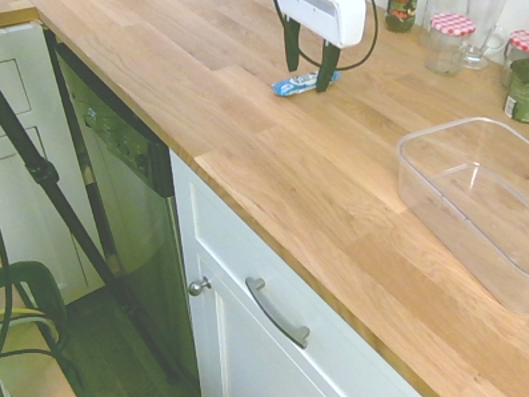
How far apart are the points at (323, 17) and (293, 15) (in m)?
0.080
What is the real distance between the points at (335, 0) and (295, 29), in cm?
15.1
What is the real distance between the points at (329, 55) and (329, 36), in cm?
3.8
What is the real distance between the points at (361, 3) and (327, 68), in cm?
12.2
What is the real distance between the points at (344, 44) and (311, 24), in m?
0.079
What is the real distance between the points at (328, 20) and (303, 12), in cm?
6.6
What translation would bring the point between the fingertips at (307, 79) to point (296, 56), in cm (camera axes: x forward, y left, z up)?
1.2, 1.9, 4.1
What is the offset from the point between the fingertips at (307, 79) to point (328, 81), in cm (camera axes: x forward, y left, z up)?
-3.8, -3.7, -1.0
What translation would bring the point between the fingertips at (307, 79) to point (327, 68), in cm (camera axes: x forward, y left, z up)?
-6.2, -3.6, 0.7
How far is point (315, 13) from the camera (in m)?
0.789
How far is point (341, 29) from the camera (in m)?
0.744
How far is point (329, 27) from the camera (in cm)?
76.8
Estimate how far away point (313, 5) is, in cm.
78.7
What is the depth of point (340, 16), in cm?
73.5
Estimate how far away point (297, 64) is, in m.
0.907
